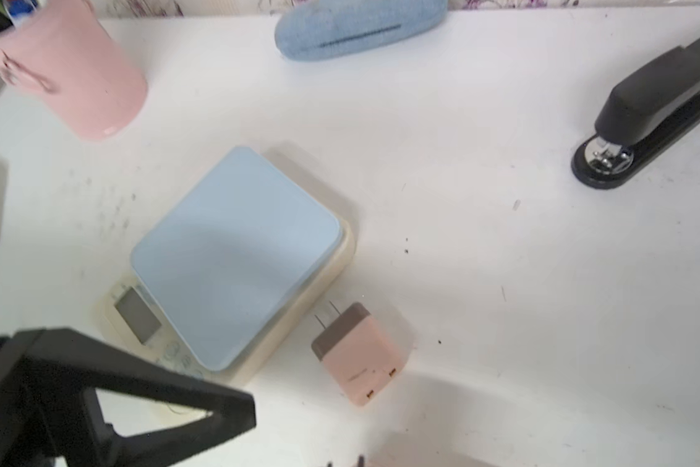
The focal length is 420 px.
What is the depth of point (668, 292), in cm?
24.6
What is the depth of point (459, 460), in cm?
23.7
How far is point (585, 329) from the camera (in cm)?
24.9
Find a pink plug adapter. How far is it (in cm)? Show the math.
Position in the image: (361, 357)
Edge pixels: (333, 321), (383, 386)
Span in the image = sqrt((383 - 333)^2 + (386 - 321)^2) = 82 px
Physical span: about 4.7 cm
Distance from the camera = focal length * physical span / span in the image = 420 * 4.7 / 82 = 24.1 cm
